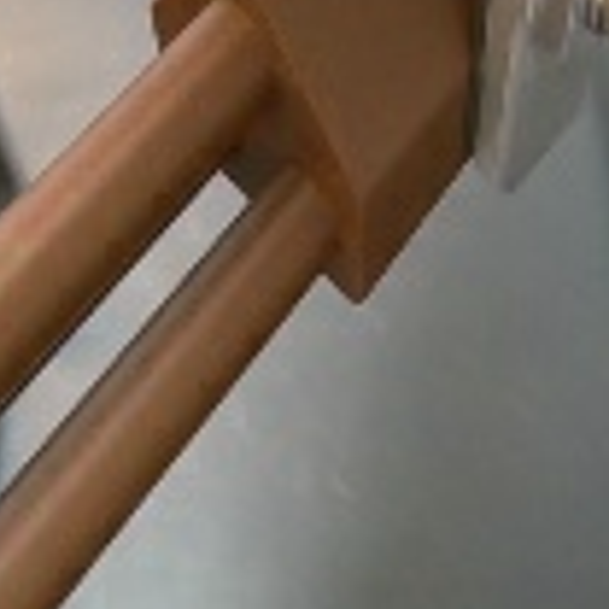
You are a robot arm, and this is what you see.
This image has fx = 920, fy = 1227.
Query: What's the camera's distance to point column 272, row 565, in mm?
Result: 268 mm
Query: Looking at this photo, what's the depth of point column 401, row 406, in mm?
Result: 282 mm
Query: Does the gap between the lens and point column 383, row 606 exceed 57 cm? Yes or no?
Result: no
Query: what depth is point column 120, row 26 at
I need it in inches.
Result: 13.7 in
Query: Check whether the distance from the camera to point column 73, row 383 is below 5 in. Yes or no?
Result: no
